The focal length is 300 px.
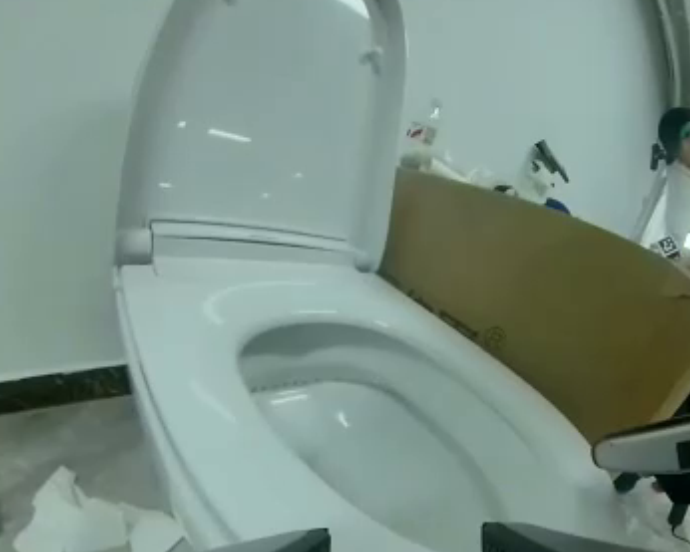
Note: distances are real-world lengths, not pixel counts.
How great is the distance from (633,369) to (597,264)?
0.420 feet

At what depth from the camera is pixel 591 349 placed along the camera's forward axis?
0.879 feet

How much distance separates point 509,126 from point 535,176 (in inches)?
11.43

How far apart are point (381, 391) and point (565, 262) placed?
300 mm

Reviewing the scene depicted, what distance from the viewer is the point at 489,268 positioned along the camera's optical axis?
395 mm

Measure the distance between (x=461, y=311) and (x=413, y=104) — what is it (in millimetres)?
589

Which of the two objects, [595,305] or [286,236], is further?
[286,236]

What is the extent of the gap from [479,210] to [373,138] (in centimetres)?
21.8

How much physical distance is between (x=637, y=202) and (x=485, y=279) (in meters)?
3.439

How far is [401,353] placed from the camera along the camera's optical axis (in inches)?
14.42

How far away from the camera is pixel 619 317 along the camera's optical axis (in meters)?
0.250

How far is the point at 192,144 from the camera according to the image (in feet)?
1.215

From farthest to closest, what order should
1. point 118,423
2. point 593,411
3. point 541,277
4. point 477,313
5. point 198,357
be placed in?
point 118,423
point 477,313
point 541,277
point 593,411
point 198,357

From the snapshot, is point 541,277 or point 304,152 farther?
point 304,152

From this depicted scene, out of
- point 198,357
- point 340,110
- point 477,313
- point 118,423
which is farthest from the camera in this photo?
point 118,423

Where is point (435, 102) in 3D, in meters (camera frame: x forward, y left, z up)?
(0.723, -0.206, 0.441)

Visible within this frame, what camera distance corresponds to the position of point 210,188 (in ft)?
1.297

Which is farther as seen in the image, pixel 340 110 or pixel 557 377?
pixel 340 110

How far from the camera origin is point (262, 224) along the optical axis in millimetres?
447

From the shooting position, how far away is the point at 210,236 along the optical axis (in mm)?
376

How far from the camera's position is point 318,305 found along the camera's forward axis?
1.190 feet

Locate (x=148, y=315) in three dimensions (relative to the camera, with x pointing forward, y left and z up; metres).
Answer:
(0.232, 0.162, -0.024)

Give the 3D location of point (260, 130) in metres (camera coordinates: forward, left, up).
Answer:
(0.420, 0.117, 0.202)
